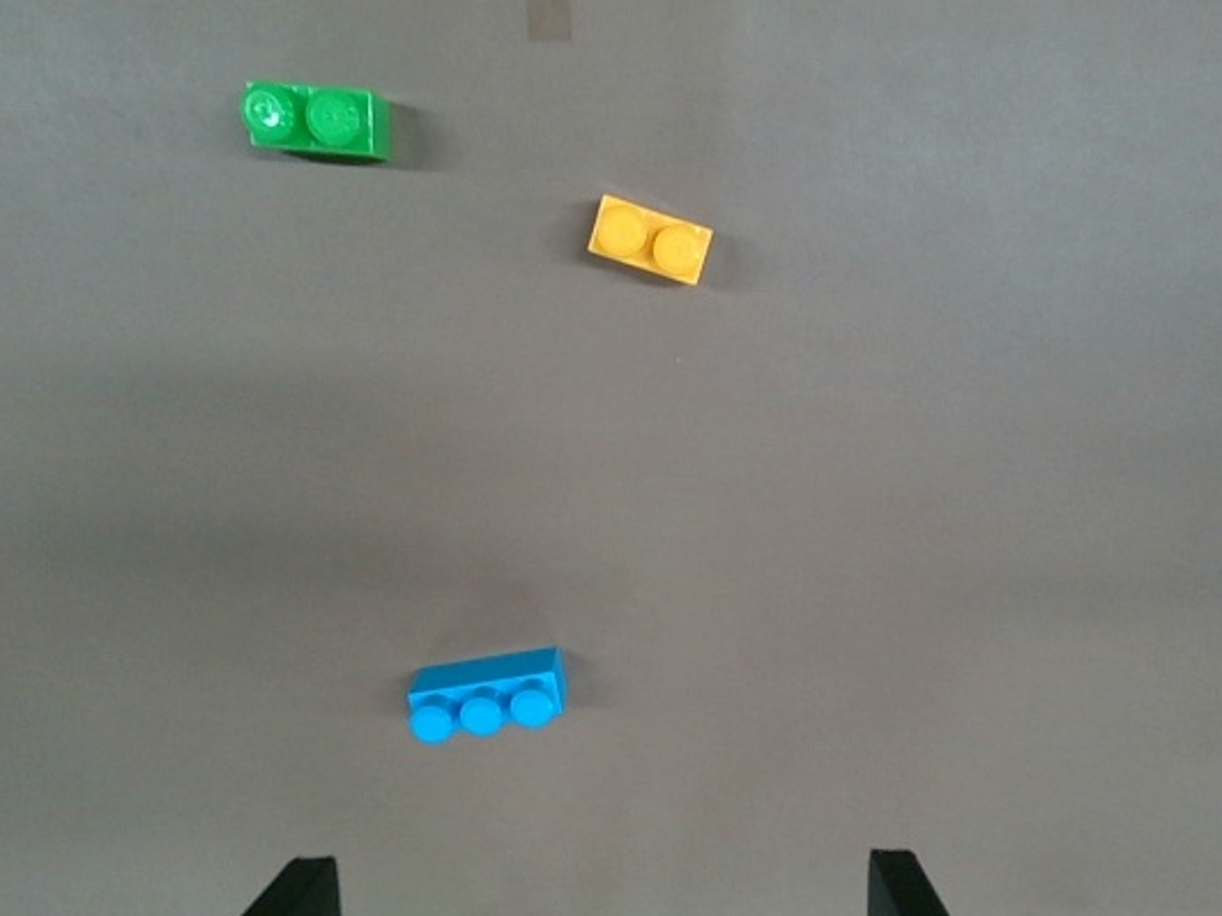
If you crop this photo from the bottom edge upward, is the green brick at <314, 123> the last of the two to be cut away, compared with the blue brick at <489, 693>?
A: yes
B: no
A
Supposing the image were spun a quarter turn four times, would the green brick at <314, 123> lie to the left or right of the yellow block at <652, 238>?
A: left
B: right
A
If this photo were flipped top to bottom, would the green brick at <314, 123> appear to the left or right of the yellow block at <652, 238>?
A: left
B: right
A
If the photo is revealed on screen with a downward wipe, which of the green brick at <314, 123> or the blue brick at <489, 693> shows up first?
A: the green brick
B: the blue brick
A
